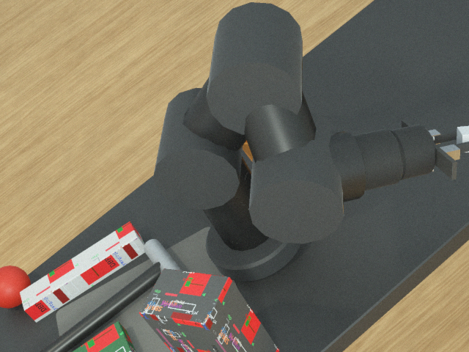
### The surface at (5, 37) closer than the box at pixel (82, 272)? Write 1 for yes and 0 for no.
0

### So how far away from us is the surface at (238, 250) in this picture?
113.8 cm

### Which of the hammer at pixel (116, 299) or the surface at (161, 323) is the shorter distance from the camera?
the surface at (161, 323)

